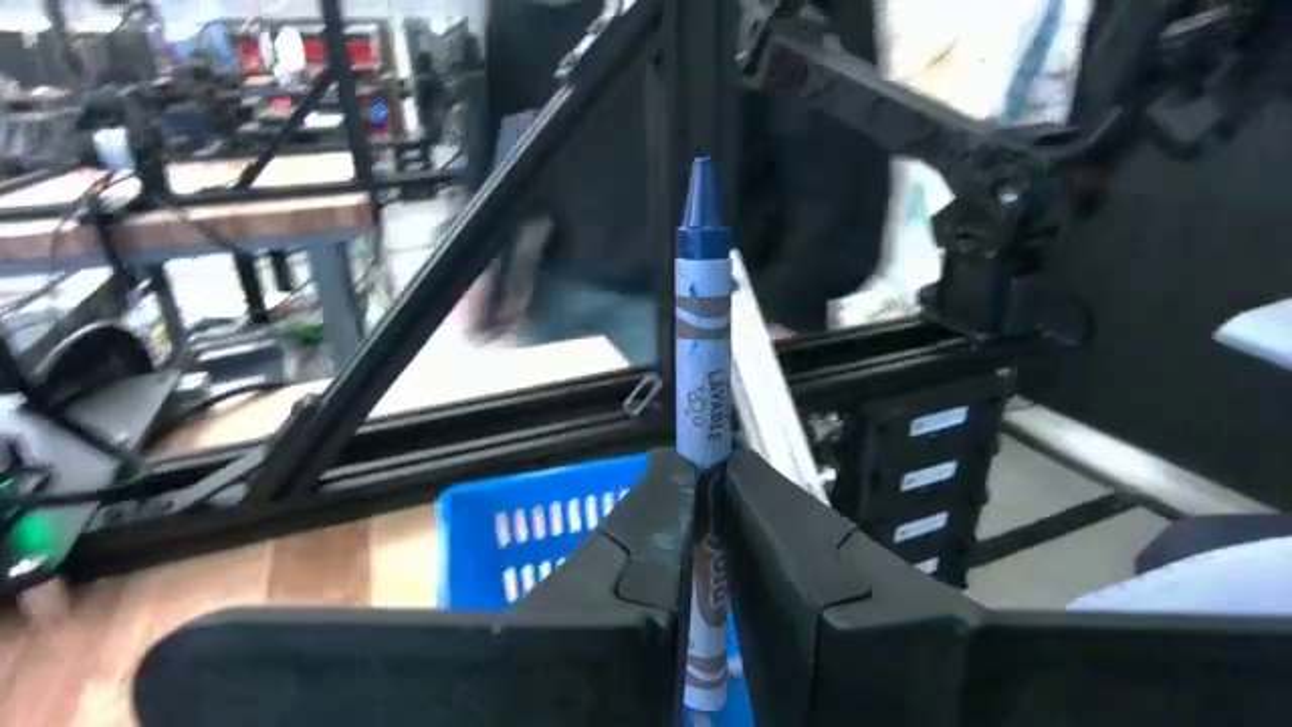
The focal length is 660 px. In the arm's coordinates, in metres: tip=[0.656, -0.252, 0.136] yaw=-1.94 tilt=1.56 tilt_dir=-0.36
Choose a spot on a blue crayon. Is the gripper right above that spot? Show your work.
Blue crayon: at (699, 324)
Going straight down, the gripper lands at: (711, 482)
Gap right in the picture ~ -0.002 m
Gap up in the picture ~ -0.002 m
Picture right, in the arm's axes = (cos(yaw), sin(yaw)) = (cos(-1.94), sin(-1.94)) = (-0.361, -0.933)
Picture up, in the arm's axes = (-sin(yaw), cos(yaw)) = (0.933, -0.361)
Move = gap right * picture right + gap up * picture up = -0.002 * (-0.361, -0.933) + (-0.002) * (0.933, -0.361) = (-0.001, 0.003) m
Target = tip + move = (0.656, -0.252) + (-0.001, 0.003) = (0.655, -0.249) m
Distance to move = sqrt((-0.001)**2 + 0.003**2) = 0.003 m
Lined up (within 0.02 m)? 0.003 < 0.02, so yes
